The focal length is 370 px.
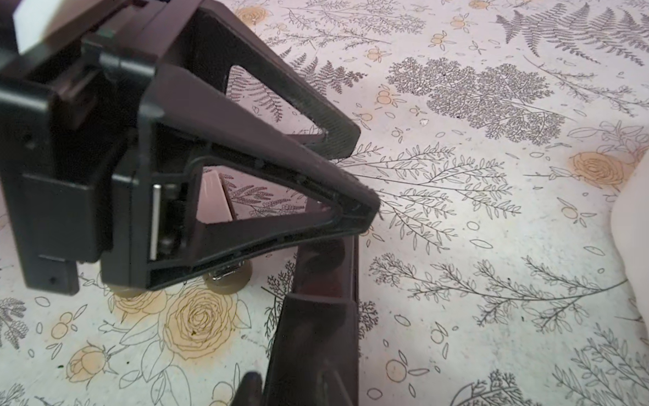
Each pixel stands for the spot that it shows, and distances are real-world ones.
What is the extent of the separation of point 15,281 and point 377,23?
352 millimetres

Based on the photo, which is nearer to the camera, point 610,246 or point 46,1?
point 46,1

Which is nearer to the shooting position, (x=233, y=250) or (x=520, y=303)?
(x=233, y=250)

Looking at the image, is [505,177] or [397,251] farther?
[505,177]

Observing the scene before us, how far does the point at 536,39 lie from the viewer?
33.7 centimetres

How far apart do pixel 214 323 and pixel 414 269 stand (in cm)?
10.8

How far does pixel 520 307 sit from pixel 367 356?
0.258 ft

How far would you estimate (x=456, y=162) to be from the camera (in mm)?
251

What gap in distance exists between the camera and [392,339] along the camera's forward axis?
0.604 ft

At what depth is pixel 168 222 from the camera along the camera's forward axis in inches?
4.25

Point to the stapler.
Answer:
(316, 317)

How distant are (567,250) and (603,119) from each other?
0.12 meters

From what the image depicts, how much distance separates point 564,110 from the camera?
0.918 feet

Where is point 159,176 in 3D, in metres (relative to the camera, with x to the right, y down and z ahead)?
(-0.042, -0.006, 0.089)

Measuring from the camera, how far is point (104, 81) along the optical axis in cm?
9.0

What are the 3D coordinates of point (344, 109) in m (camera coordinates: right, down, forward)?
(0.014, -0.069, 0.288)

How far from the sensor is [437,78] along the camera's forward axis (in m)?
0.31

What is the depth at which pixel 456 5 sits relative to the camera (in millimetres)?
382
